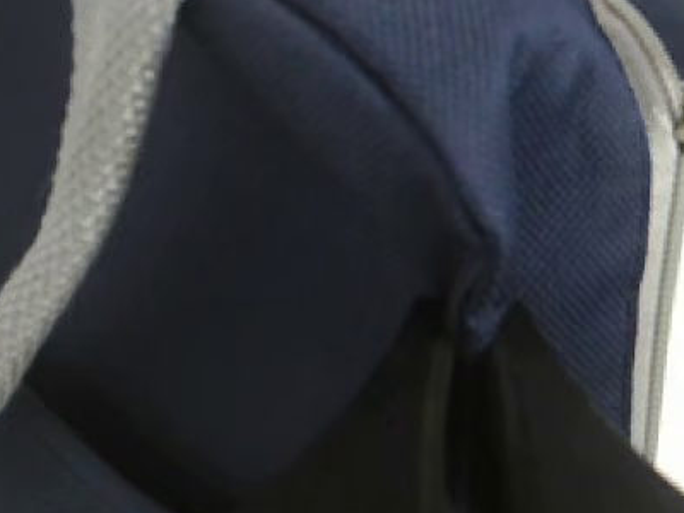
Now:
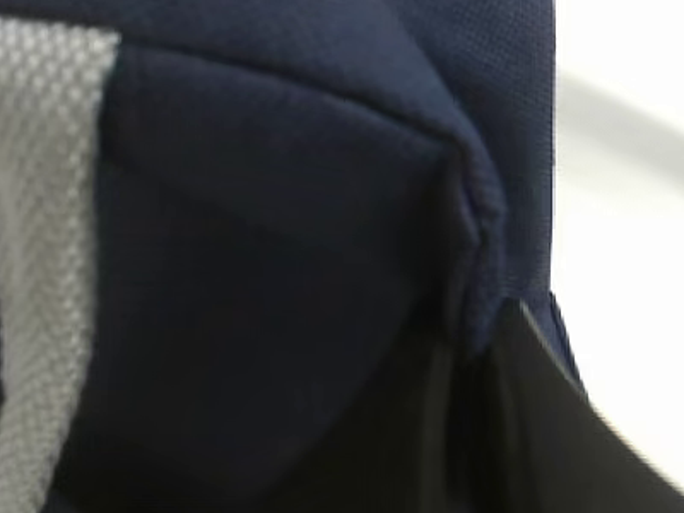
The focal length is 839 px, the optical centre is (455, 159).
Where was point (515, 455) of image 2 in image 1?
on the gripper
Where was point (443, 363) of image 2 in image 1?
on the gripper
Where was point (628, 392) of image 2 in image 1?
out of view
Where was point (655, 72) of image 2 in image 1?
out of view
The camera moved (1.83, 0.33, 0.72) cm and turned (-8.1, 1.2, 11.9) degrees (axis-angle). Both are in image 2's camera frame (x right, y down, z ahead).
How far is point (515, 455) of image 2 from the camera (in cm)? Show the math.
Same point in image 1: it moves with the camera, so can't triangulate
Depth by eye: about 7.8 cm
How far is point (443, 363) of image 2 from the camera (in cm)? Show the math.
Same point in image 1: it moves with the camera, so can't triangulate
Depth by eye: about 9.7 cm
